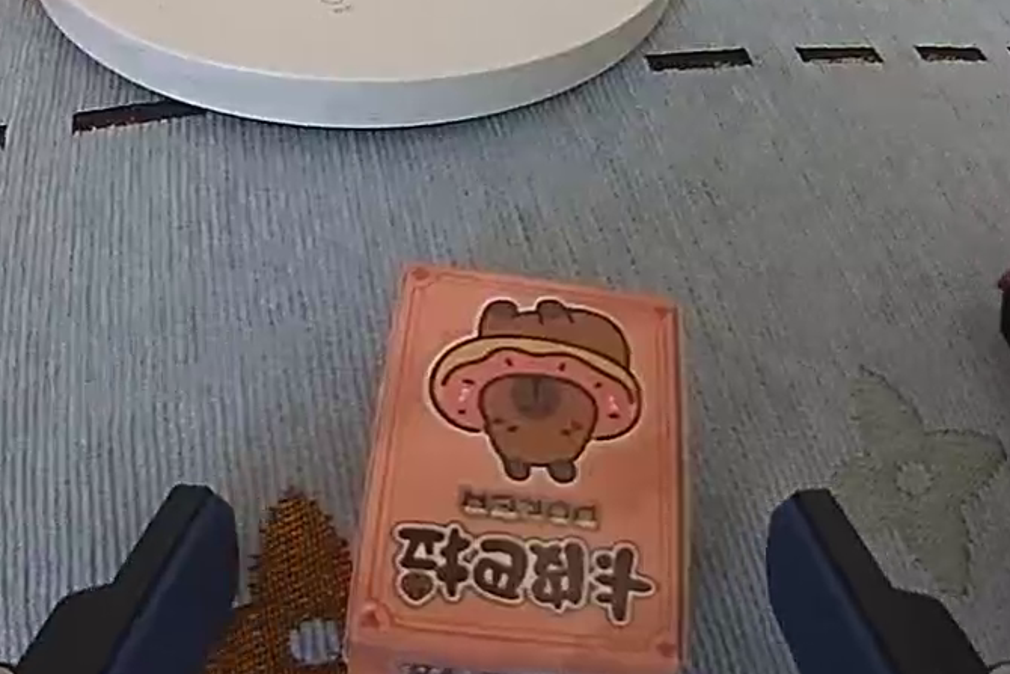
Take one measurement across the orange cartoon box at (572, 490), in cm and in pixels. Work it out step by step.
Physical span: about 4.0 cm
Endpoints: (368, 478), (684, 498)
Span in the image = sqrt((684 - 368)^2 + (498 - 478)^2) = 317 px
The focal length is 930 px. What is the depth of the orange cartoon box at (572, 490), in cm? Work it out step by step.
Distance from the camera = focal length * physical span / span in the image = 930 * 4.0 / 317 = 11.7 cm
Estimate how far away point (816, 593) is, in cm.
9.2
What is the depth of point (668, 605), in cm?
10.5
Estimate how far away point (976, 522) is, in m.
0.141
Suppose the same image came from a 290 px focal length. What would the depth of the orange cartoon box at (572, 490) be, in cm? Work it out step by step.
Distance from the camera = focal length * physical span / span in the image = 290 * 4.0 / 317 = 3.7 cm
